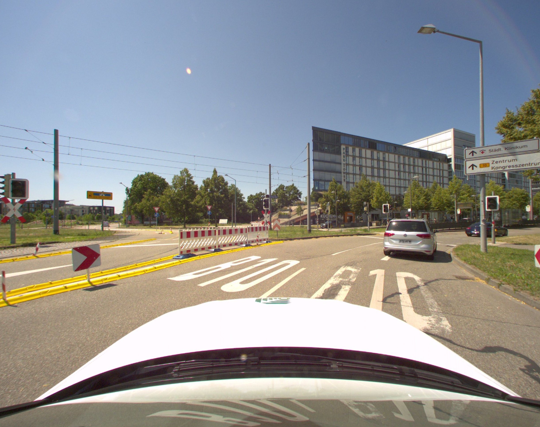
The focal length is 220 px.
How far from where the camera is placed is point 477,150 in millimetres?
10046

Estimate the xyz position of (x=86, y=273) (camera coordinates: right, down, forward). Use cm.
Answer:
(-446, 145, 523)

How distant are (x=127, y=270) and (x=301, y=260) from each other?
5406 mm

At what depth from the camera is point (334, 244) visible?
12.9 m

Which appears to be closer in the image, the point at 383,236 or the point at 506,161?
the point at 383,236

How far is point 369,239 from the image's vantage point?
16295 mm

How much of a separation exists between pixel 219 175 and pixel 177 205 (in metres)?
15.0

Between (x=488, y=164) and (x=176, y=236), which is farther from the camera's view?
(x=176, y=236)

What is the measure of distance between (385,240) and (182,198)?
4493 centimetres

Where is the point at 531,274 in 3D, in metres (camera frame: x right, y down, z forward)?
(6.59, 1.50, 5.42)

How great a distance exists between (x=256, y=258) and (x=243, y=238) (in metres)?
7.92

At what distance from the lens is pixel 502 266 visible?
6.34 meters

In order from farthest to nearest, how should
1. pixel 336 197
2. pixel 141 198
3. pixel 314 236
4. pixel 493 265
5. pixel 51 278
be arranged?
pixel 141 198 > pixel 336 197 > pixel 314 236 > pixel 493 265 > pixel 51 278

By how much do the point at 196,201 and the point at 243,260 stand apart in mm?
42692

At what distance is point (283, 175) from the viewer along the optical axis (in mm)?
26563

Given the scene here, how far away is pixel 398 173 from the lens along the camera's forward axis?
77.6 meters

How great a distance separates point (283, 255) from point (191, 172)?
46861 mm

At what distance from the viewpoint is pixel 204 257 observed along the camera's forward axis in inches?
322

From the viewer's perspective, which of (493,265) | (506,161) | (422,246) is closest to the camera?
(493,265)

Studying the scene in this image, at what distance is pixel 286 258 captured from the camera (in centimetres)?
819

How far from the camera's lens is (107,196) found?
2206 centimetres

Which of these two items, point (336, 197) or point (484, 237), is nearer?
point (484, 237)

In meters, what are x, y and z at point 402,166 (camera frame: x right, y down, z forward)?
(47.98, -16.67, 78.52)
